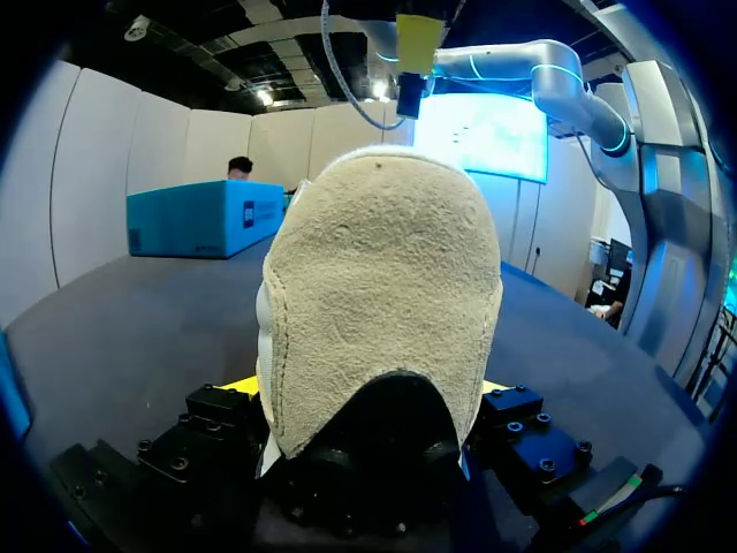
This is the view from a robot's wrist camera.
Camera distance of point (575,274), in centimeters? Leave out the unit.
196.9
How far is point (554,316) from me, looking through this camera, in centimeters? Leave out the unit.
26.8
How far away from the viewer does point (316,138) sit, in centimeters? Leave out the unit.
215.7
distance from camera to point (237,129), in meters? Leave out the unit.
2.066
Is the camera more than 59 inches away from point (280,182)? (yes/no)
yes
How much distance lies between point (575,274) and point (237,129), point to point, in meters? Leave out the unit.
4.109
